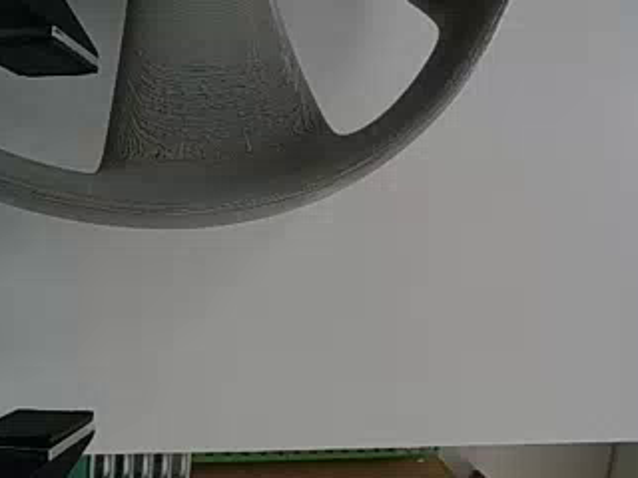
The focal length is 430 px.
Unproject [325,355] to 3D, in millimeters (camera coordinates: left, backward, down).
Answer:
(-4, -273, 74)

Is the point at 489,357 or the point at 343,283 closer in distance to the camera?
the point at 343,283

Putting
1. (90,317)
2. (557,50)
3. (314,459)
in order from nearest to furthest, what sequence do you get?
1. (90,317)
2. (557,50)
3. (314,459)

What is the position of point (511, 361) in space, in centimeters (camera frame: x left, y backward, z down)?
(-13.7, -30.8, 8.8)

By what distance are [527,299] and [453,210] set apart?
0.088 m

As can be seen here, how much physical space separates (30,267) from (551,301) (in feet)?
1.095

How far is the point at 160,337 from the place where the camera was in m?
0.247

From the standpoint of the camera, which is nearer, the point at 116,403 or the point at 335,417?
the point at 116,403

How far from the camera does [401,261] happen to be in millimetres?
279

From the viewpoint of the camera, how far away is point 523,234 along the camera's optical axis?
299 millimetres

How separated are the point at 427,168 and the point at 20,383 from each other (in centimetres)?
26.8

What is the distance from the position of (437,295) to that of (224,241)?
0.144 meters

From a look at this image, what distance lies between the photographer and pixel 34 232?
22.5cm

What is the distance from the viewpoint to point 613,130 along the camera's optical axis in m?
0.307

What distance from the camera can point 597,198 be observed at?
0.311 m

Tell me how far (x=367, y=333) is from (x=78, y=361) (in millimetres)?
171

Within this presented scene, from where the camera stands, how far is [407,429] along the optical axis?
292 millimetres

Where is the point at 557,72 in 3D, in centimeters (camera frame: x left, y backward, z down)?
(-16.0, -29.1, -11.2)

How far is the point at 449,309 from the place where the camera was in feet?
0.954

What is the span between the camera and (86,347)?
237mm

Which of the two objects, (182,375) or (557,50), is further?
(557,50)

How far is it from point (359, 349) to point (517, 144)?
6.78 inches

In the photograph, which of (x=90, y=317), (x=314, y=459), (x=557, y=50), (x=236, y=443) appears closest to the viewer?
(x=90, y=317)
